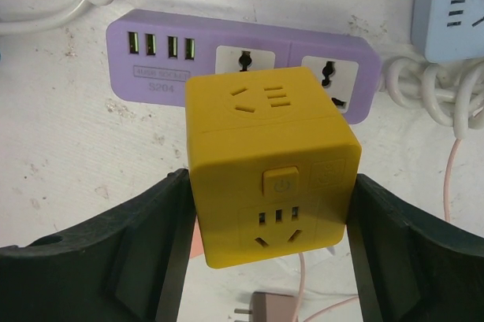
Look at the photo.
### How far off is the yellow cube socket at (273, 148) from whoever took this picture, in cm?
About 11 cm.

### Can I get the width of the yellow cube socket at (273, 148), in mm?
57 mm

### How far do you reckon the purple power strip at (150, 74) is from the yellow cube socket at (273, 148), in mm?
About 121 mm apart.

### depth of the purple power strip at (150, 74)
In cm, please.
The purple power strip at (150, 74) sits about 20 cm away.

